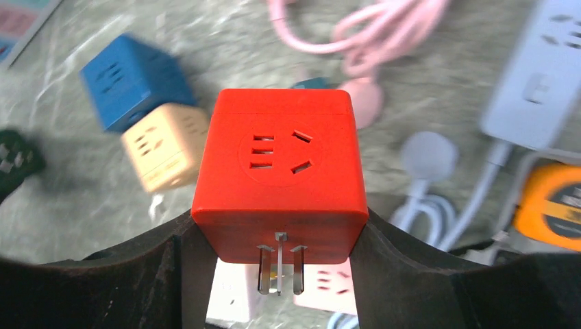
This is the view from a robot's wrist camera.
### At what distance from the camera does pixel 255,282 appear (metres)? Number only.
0.249

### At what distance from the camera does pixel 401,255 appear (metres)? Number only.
0.075

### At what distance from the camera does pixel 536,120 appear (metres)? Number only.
0.198

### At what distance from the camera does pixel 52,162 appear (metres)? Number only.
0.349

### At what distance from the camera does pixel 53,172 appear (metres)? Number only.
0.351

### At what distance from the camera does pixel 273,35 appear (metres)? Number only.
0.261

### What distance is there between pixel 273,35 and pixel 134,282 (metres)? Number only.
0.240

